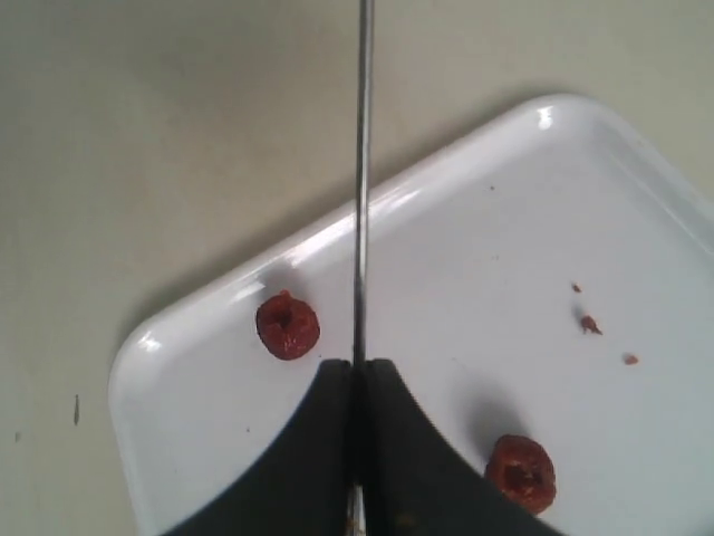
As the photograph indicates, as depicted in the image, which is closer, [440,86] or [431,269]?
[431,269]

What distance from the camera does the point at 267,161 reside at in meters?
0.285

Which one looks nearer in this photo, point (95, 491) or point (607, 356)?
point (607, 356)

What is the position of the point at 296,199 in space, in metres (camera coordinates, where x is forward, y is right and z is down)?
(0.271, -0.029, -0.023)

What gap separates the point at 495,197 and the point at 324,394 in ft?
0.551

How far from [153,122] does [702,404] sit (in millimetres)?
294

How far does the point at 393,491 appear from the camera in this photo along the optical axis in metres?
0.070

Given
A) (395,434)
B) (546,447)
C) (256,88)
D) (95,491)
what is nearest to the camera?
(395,434)

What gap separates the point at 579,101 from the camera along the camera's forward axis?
245mm

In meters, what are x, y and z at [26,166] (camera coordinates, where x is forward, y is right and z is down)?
(0.327, -0.193, -0.046)

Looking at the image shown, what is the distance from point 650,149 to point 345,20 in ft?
0.572

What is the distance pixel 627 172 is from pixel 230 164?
189mm

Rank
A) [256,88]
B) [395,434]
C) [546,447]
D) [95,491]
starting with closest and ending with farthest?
[395,434] < [546,447] < [95,491] < [256,88]

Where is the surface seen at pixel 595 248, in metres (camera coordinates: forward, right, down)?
(0.223, 0.097, 0.001)

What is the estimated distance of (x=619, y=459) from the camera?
19.2 cm

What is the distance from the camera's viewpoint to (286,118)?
0.961 feet

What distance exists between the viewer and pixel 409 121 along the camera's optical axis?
0.273m

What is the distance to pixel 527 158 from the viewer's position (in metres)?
0.248

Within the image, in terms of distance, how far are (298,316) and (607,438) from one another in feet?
0.398

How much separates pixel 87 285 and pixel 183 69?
5.37 inches

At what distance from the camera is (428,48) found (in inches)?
11.33

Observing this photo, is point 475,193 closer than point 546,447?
No

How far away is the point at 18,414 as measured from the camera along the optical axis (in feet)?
0.859
